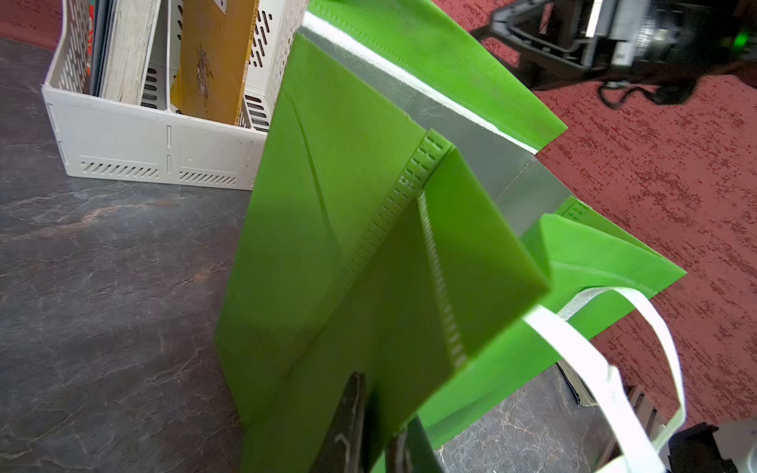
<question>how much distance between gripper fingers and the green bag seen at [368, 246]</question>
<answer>approx. 2 in</answer>
